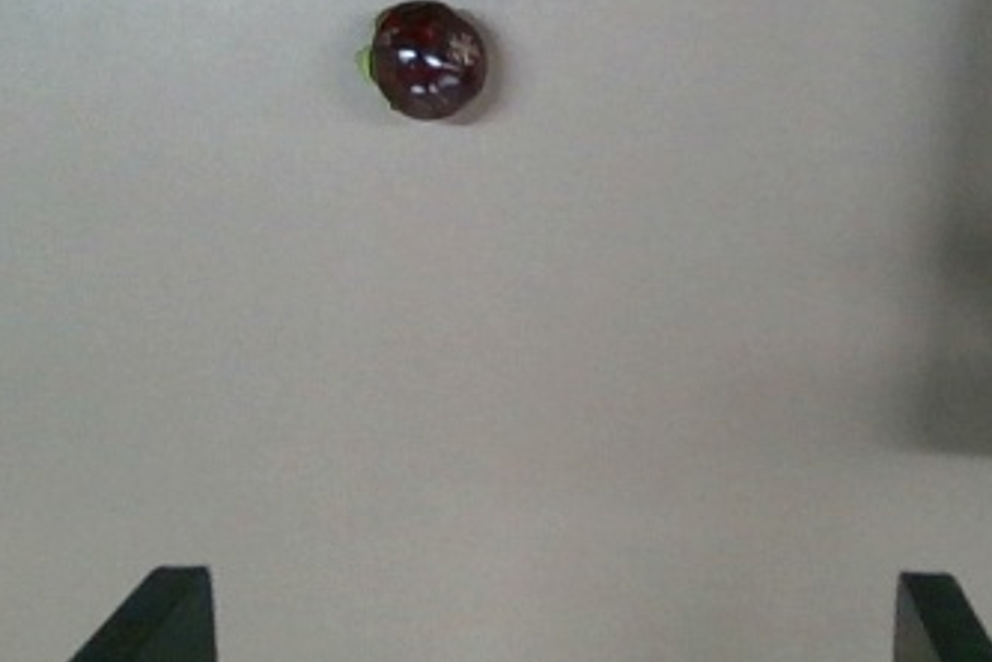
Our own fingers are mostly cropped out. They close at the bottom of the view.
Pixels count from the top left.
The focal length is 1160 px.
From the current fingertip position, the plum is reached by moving 87 mm left, 93 mm up and 416 mm forward.
